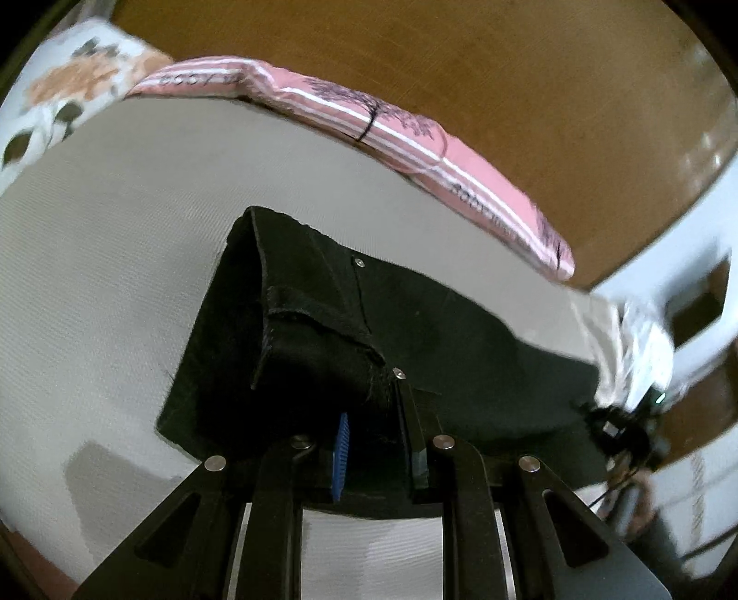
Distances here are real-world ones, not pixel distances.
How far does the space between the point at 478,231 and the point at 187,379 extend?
55.9cm

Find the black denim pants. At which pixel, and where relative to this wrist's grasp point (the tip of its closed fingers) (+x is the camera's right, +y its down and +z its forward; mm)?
(415,351), offset (42, 0, 122)

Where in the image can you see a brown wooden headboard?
(508, 69)

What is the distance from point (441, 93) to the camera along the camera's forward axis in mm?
476

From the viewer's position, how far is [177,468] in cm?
12.2

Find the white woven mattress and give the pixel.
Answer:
(116, 222)

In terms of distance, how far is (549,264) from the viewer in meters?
0.633

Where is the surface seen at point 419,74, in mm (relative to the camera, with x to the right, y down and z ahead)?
(107, -515, 444)

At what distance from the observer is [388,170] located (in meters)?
0.455

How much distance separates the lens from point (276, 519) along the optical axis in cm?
4.6

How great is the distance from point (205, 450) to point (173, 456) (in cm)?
3.0

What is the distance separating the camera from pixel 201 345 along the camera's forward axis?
16.0 centimetres

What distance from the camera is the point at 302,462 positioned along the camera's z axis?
2.67 inches

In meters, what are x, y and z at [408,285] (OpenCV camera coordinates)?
(0.039, -0.028, 0.284)

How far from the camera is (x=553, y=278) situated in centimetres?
68.3

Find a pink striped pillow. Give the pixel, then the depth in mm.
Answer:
(415, 139), 420 mm

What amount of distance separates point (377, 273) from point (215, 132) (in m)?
0.298

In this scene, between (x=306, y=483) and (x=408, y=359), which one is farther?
(x=408, y=359)

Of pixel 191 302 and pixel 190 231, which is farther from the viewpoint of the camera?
pixel 190 231
